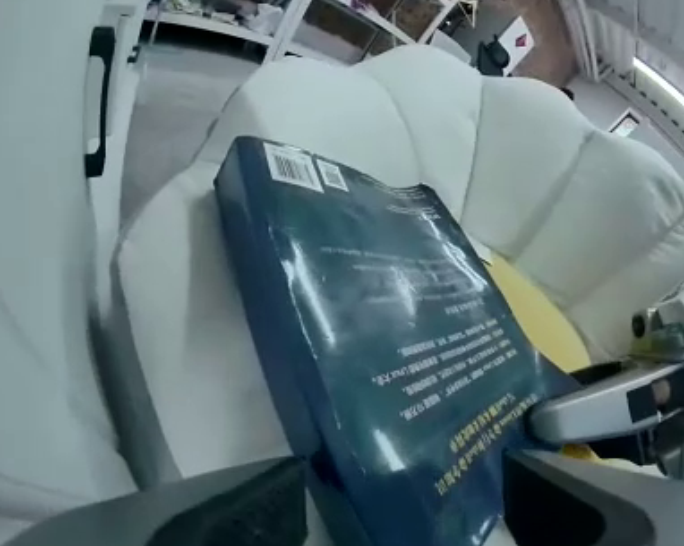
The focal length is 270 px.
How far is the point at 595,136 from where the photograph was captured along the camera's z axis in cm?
34.3

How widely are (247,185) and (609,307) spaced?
19.49 inches

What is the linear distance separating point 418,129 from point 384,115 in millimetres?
54

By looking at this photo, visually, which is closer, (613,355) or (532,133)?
(613,355)

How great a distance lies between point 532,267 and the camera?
1.247 ft

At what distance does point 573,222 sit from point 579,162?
0.379 ft

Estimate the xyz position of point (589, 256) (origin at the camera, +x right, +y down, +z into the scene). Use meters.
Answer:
(0.395, -0.044, 0.330)

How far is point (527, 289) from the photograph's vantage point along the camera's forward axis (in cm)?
33.2

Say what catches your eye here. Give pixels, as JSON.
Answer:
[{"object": "book", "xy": [364, 341]}]

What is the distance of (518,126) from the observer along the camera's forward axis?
0.363m

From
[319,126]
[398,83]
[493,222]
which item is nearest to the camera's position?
[319,126]

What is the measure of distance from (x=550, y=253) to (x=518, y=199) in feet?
0.346

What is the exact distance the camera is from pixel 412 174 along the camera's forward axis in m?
0.293

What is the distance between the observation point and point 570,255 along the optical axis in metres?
0.349

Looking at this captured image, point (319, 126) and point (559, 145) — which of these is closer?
point (319, 126)

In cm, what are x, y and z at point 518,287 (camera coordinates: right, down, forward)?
(24.6, 1.3, 33.0)

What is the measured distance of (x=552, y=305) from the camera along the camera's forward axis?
32.1 centimetres

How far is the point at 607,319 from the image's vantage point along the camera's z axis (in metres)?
0.293
